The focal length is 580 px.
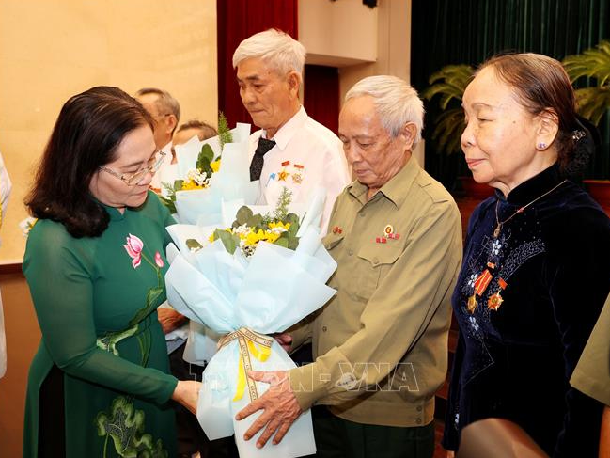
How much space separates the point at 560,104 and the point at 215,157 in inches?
43.5

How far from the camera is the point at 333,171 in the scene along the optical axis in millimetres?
2628

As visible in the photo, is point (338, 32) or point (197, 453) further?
point (338, 32)

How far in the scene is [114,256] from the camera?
1.60 metres

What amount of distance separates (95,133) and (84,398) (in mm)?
732

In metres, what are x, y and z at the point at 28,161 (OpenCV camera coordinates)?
(-2.32, -0.57, 4.86)

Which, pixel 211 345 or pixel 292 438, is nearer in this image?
pixel 292 438

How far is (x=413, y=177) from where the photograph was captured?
1.75 m

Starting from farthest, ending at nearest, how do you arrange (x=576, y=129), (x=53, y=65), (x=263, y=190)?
(x=53, y=65)
(x=263, y=190)
(x=576, y=129)

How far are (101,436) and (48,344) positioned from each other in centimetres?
32

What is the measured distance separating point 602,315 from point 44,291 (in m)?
1.28

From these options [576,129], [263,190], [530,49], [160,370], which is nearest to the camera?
[576,129]

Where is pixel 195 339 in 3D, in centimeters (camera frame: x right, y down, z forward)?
(-36, 36, 190)

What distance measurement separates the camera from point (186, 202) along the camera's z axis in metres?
1.84

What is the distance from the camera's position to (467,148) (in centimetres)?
145

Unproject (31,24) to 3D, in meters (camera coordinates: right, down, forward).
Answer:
(-2.22, -1.66, 4.70)

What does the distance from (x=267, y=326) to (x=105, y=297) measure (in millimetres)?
459

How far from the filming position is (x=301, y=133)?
2734mm

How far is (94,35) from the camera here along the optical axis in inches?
196

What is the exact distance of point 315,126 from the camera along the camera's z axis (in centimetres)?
279

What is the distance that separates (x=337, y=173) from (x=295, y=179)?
19 centimetres

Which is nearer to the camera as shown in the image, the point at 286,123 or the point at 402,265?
the point at 402,265

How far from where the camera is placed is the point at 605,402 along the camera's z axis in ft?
3.56
